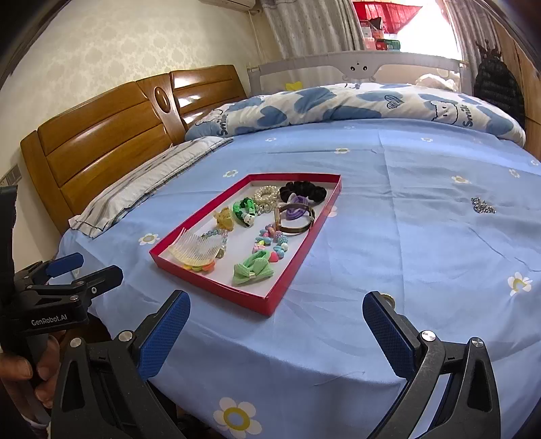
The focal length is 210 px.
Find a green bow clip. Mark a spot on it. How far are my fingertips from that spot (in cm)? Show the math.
Where the fingertips would meet: pixel (276, 289), depth ≈ 12.9 cm
Green bow clip: pixel (254, 268), depth ≈ 22.8 cm
Ahead = object depth − fingertip depth = 22.8 − 12.9 = 9.9 cm
Right of the fingertips ≈ -2.4 cm
Down from the fingertips ≈ 0.4 cm
Straight-line distance = √(ahead² + right² + down²) = √(9.9² + (-2.4)² + 0.4²) = 10.2 cm
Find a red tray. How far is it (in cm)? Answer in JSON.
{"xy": [265, 305], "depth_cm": 17.9}
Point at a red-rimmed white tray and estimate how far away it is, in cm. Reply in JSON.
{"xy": [241, 246], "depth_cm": 29.6}
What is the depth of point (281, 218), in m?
0.33
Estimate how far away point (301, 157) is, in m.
0.55
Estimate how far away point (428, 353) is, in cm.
5.2
